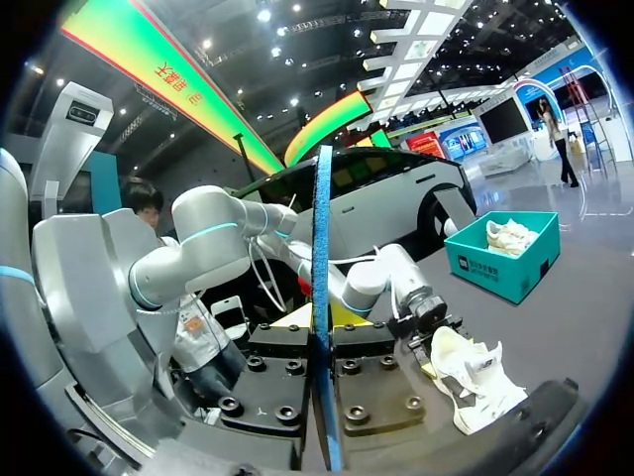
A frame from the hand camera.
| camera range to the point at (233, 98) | 5031 mm |
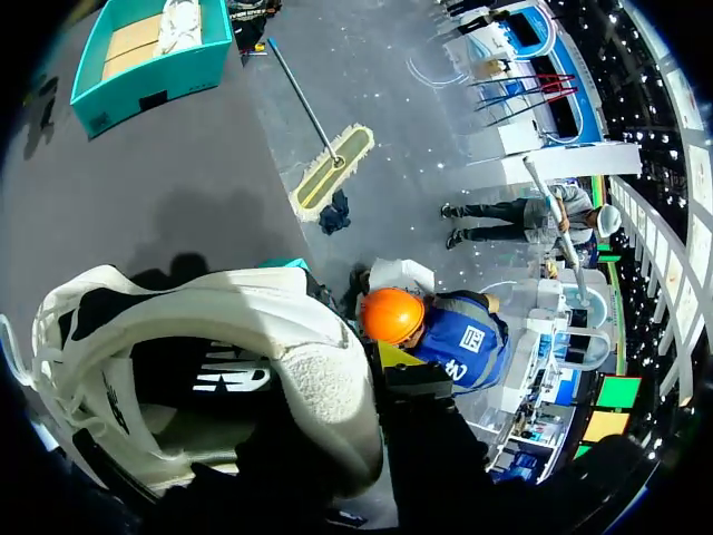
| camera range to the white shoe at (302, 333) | 68 mm |
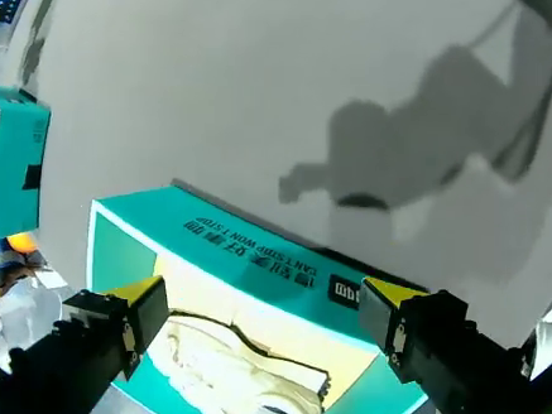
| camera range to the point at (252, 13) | 281 mm |
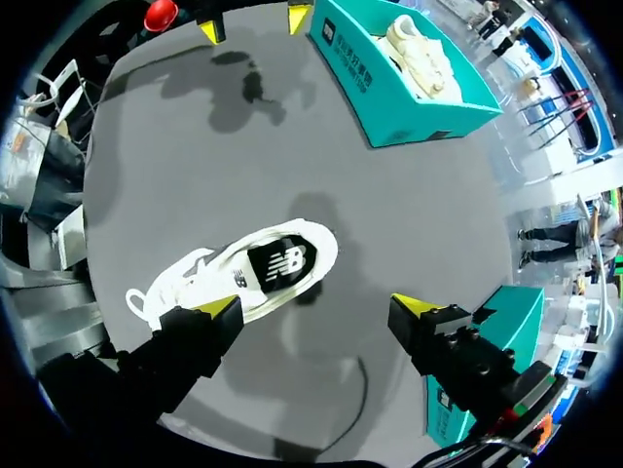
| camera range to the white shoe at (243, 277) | 186 mm |
